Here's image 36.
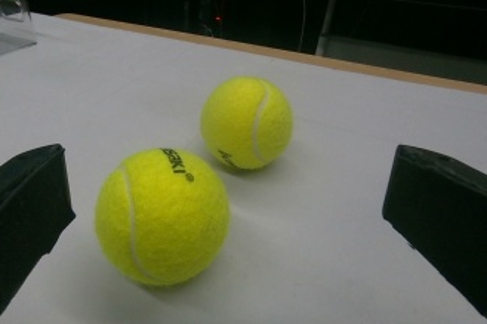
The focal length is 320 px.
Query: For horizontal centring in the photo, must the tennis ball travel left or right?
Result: right
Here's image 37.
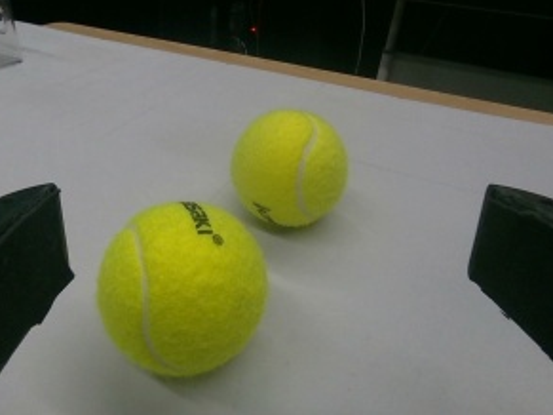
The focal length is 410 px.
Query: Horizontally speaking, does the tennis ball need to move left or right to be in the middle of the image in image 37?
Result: right
